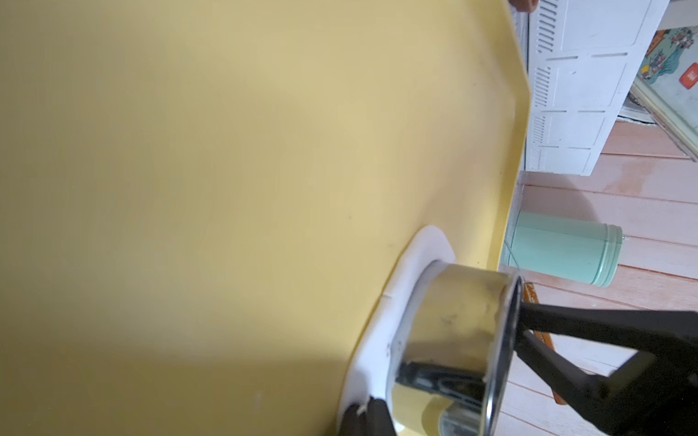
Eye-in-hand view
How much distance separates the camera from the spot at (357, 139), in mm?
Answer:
64mm
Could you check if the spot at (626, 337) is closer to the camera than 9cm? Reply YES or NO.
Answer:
NO
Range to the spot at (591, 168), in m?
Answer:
0.429m
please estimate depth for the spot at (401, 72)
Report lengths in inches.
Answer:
2.9in
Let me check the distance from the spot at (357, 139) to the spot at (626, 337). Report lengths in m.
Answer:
0.136m
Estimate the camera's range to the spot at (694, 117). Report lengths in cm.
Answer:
27.8cm
